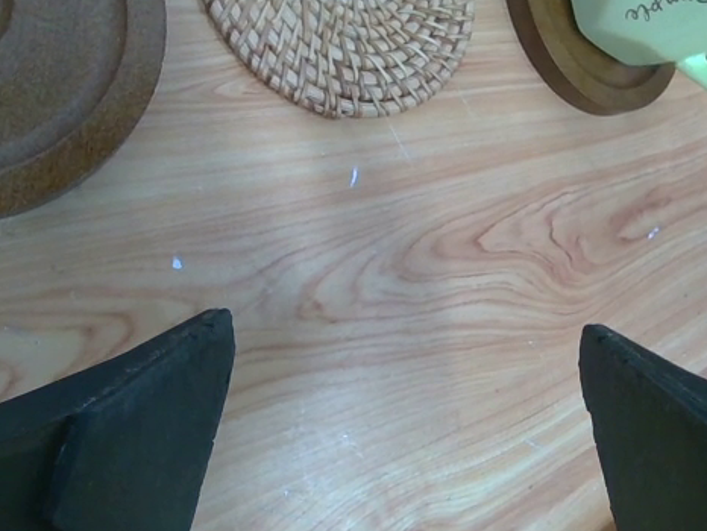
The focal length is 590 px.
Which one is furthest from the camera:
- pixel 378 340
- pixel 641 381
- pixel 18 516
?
pixel 378 340

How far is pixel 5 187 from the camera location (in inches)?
5.75

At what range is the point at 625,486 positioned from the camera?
0.112 meters

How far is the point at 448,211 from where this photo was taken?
0.219 m

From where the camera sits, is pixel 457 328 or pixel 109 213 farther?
pixel 457 328

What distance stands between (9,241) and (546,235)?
189 millimetres

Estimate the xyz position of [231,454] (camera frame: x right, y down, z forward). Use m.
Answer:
(-0.036, 0.056, 0.180)

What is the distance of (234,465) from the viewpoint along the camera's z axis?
0.181 meters

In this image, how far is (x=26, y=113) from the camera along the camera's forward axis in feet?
0.487

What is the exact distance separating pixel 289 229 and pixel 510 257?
0.094 m

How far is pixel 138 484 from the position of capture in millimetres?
103

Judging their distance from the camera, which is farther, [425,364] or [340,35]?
[425,364]

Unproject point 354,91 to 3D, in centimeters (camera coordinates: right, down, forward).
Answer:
(0.1, -5.7, 19.5)

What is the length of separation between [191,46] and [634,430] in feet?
0.505

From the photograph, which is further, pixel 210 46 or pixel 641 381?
pixel 210 46

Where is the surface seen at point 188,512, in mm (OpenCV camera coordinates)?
(-34, 51, 127)

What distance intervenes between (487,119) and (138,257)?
13.8 centimetres

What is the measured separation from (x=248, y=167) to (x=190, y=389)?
8.0 cm

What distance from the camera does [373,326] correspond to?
0.667 ft

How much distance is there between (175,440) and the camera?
0.118 metres

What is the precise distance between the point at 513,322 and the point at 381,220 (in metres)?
0.072

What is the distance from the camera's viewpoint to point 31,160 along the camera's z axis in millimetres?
149

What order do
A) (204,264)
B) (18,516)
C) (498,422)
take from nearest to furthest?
1. (18,516)
2. (204,264)
3. (498,422)
